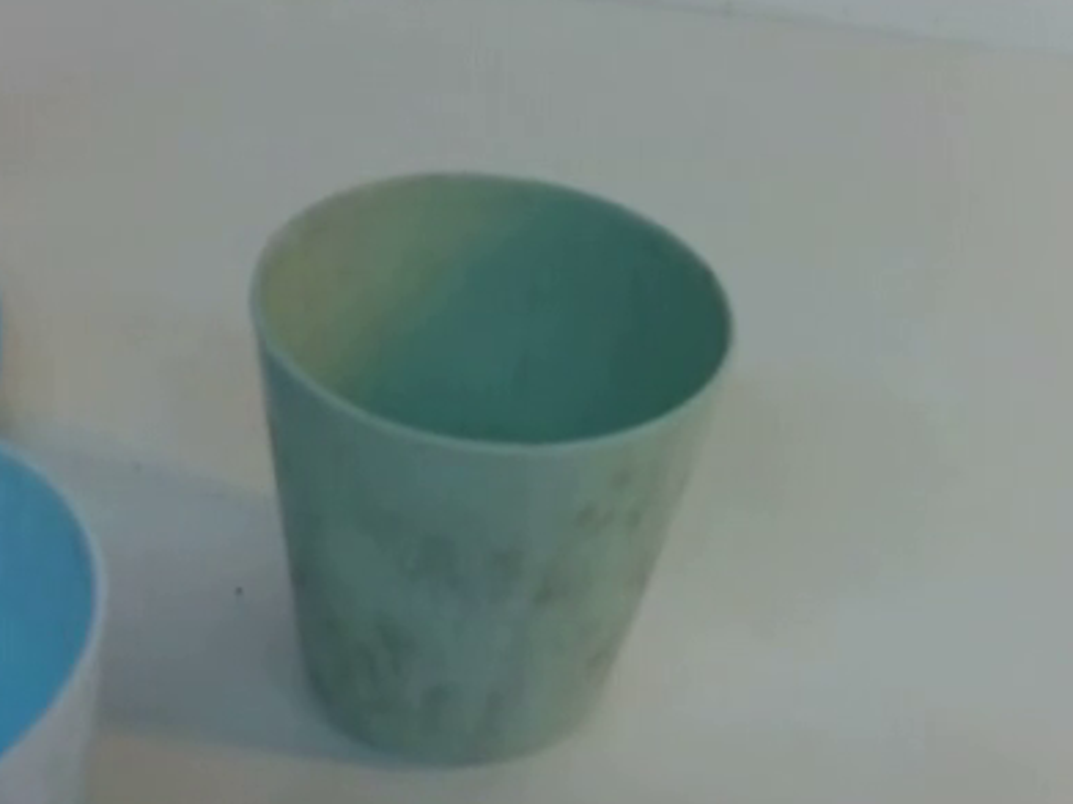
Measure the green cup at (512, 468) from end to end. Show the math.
Actual size ≈ 10.5 cm
Opposite edges: (472, 176), (550, 739)
Apparent size = √((550 − 472)² + (739 − 176)²) = 568 px
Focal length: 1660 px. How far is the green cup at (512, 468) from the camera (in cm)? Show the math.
Distance from the camera = focal length × actual size ÷ apparent size = 1660 × 10.5 ÷ 568 = 30.7 cm
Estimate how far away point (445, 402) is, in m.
0.33
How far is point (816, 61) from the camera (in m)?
0.56
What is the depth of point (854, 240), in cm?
48.1
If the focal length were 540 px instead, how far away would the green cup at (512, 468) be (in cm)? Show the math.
Distance from the camera = focal length × actual size ÷ apparent size = 540 × 10.5 ÷ 568 = 10.0 cm
